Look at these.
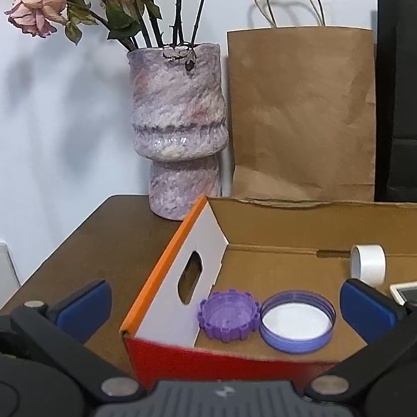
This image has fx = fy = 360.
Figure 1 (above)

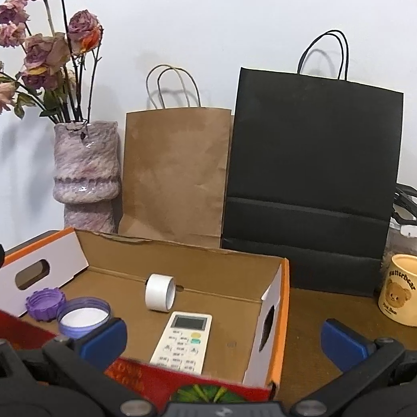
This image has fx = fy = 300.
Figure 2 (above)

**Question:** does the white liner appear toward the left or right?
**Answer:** left

